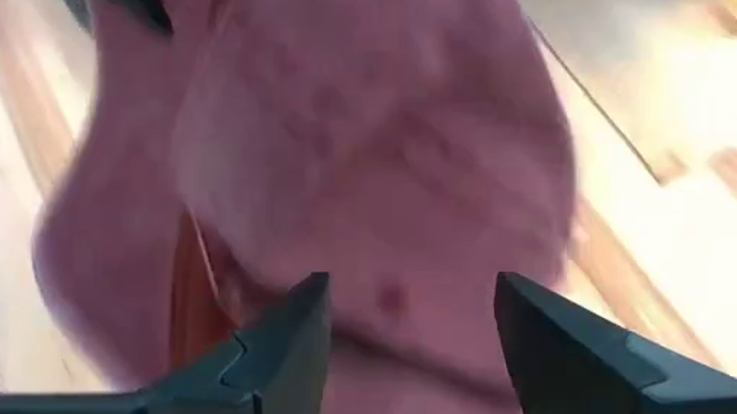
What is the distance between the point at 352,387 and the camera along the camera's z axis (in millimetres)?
187

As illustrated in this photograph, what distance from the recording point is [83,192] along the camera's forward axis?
6.58 inches

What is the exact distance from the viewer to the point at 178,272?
161 millimetres

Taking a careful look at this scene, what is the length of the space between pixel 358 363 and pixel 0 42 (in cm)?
34.3

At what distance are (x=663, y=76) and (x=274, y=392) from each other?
263mm

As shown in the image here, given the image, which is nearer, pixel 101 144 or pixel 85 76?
pixel 101 144

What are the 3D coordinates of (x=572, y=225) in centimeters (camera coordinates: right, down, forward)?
(10.1, 0.9, 23.1)

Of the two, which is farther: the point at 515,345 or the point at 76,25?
the point at 76,25

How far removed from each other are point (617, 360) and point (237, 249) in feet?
0.392

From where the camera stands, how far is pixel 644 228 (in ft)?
0.743

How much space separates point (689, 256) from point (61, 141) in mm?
365

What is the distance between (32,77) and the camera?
12.71 inches

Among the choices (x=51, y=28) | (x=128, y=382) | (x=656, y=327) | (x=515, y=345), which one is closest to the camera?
(x=515, y=345)

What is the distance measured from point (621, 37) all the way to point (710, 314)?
14.9 centimetres

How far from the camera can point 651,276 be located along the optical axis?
8.68 inches

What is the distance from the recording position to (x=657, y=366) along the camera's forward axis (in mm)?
62

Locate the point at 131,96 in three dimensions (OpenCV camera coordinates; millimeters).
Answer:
(-82, -38, 165)

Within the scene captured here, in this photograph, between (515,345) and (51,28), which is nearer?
(515,345)

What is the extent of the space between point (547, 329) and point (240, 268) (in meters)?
0.104

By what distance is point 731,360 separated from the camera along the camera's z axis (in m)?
0.206

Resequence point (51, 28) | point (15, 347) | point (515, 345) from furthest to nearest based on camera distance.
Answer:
point (51, 28) → point (15, 347) → point (515, 345)

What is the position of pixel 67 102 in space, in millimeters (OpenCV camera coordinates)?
(-196, -68, 312)

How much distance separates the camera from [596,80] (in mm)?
249
